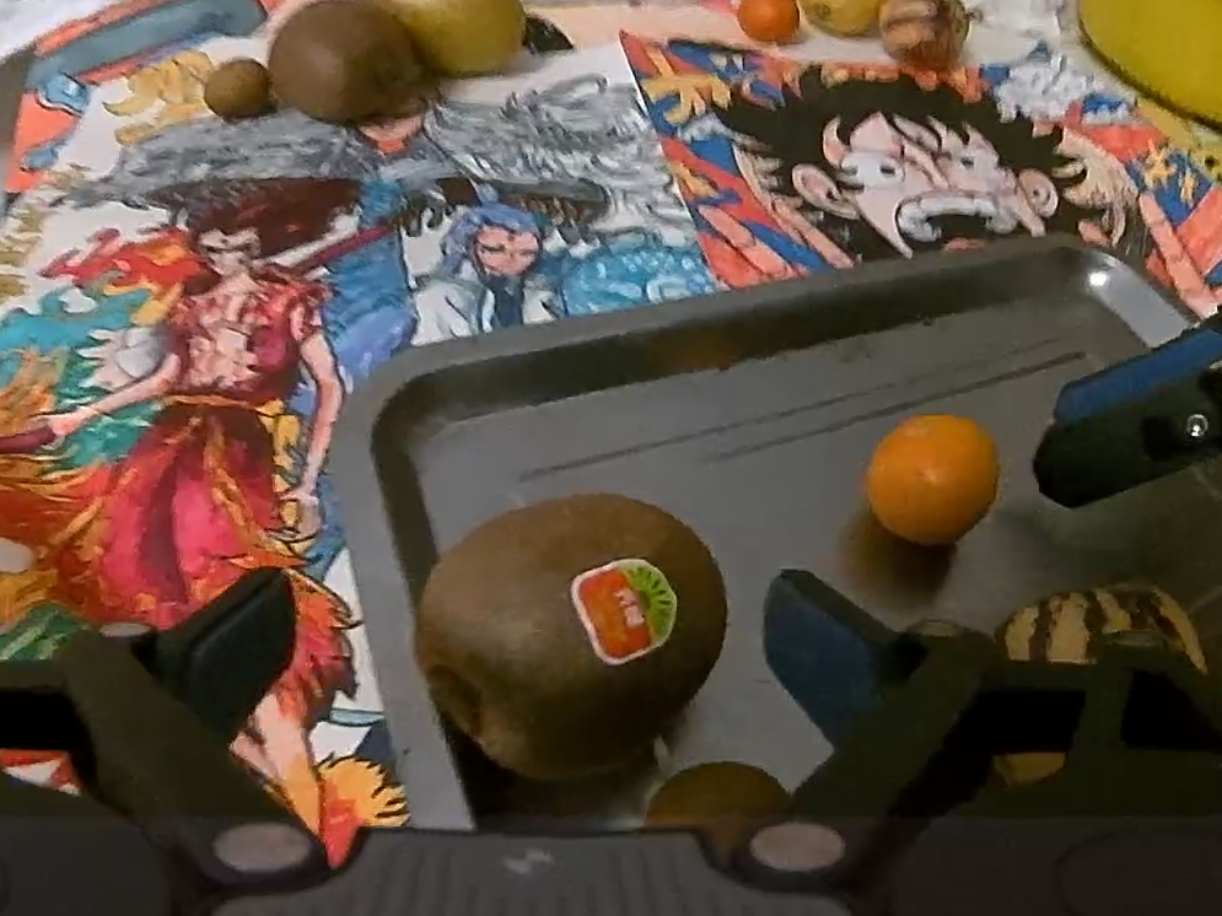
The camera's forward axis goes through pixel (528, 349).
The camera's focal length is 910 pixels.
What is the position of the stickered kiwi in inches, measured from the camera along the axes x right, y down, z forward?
(0.3, 1.9, 6.2)
